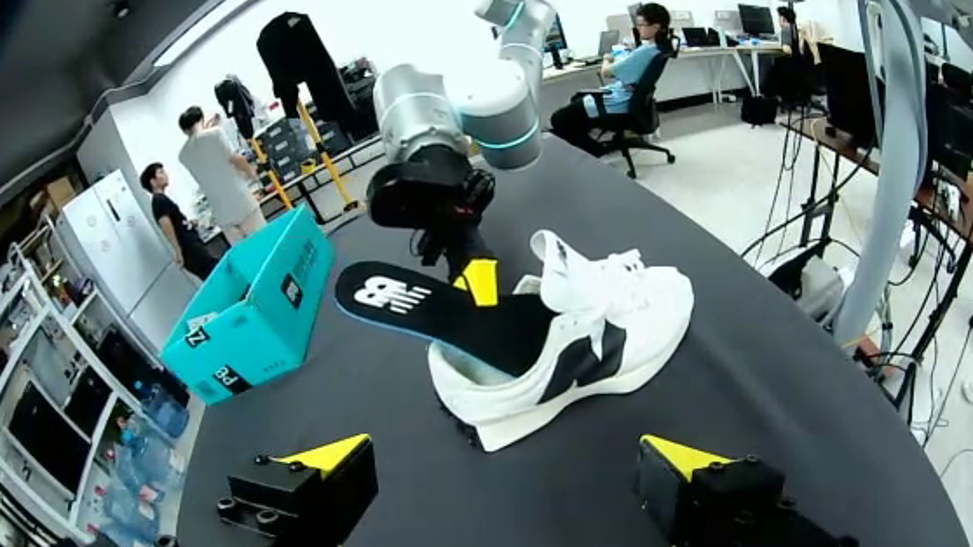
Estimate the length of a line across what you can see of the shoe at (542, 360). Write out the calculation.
Real size ≈ 24.0 cm
Endpoints: (476, 432), (639, 257)
Size in the image = sqrt((639 - 476)^2 + (432 - 257)^2) = 239 px
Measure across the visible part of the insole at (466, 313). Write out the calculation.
Real size ≈ 18.9 cm
Endpoints: (345, 269), (543, 342)
Size in the image = sqrt((543 - 345)^2 + (342 - 269)^2) = 211 px
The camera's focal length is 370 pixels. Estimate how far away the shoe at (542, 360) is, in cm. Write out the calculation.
Depth = focal length * real size / size in the image = 370 * 24.0 / 239 = 37.2 cm
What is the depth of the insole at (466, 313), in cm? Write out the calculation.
Depth = focal length * real size / size in the image = 370 * 18.9 / 211 = 33.1 cm
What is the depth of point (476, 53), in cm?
263.2
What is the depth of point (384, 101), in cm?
40.8
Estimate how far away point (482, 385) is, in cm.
33.3
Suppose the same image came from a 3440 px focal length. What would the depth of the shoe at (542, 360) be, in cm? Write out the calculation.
Depth = focal length * real size / size in the image = 3440 * 24.0 / 239 = 345.4 cm
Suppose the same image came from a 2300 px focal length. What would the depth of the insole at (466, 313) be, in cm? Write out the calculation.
Depth = focal length * real size / size in the image = 2300 * 18.9 / 211 = 206.0 cm
